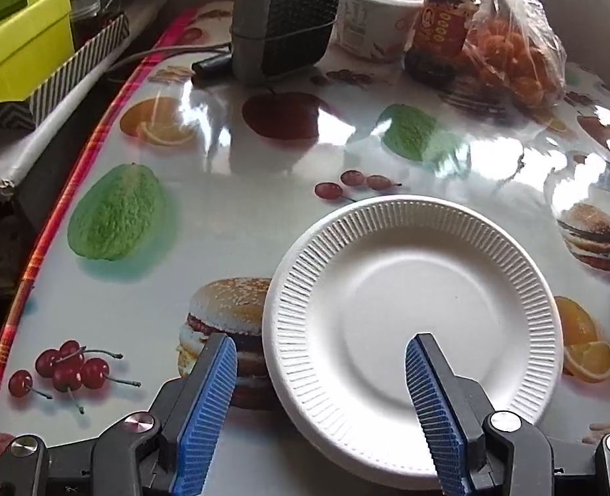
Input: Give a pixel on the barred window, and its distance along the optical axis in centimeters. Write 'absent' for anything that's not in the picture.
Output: absent
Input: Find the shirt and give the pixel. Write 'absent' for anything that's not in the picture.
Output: absent
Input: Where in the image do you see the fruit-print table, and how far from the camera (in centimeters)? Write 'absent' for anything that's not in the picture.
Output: x=255, y=167, 31.4 centimetres
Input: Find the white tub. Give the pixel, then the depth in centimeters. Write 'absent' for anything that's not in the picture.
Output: x=377, y=14, 40.4 centimetres
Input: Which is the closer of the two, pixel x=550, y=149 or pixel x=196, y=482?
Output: Pixel x=196, y=482.
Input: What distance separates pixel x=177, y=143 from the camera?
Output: 32.3 centimetres.
